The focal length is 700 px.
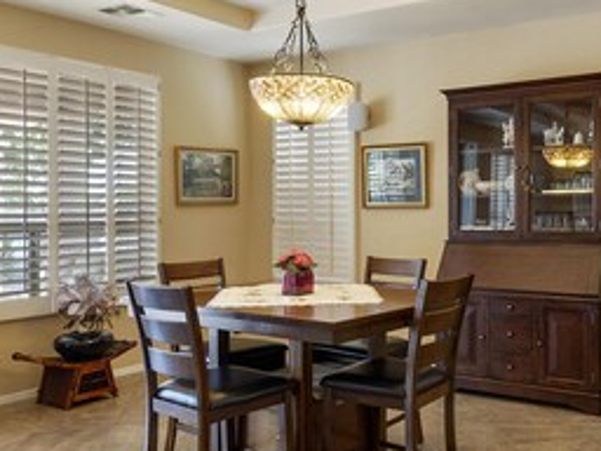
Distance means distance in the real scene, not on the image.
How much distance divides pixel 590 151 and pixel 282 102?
6.97ft

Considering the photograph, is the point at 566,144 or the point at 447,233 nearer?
the point at 566,144

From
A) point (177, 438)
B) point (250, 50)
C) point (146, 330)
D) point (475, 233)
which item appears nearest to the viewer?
point (146, 330)

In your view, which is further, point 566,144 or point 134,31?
point 134,31

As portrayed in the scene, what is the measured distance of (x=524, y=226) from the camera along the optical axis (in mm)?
4642

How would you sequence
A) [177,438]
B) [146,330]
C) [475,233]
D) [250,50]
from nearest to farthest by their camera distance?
[146,330]
[177,438]
[475,233]
[250,50]

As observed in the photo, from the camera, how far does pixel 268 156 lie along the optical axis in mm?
6490

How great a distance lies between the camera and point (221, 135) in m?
6.43

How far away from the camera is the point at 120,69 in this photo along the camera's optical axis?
565 centimetres

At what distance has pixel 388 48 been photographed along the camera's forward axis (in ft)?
18.6

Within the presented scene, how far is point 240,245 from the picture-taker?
657 cm

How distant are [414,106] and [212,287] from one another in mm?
2245

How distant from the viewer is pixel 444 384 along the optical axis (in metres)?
3.01

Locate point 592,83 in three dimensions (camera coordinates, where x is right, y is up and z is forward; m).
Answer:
(1.91, 0.93, 4.32)

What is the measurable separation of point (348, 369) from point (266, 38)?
10.8 ft

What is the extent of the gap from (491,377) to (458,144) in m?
1.68

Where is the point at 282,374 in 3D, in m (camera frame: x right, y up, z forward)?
(-0.06, -0.67, 3.17)

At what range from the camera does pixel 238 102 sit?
658 cm

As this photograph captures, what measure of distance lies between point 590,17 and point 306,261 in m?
2.79

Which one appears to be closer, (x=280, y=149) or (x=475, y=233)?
(x=475, y=233)

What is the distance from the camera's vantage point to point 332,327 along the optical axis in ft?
8.98

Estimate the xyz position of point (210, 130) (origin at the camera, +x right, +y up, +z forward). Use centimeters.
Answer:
(-75, 83, 633)

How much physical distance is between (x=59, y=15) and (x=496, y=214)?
339 cm
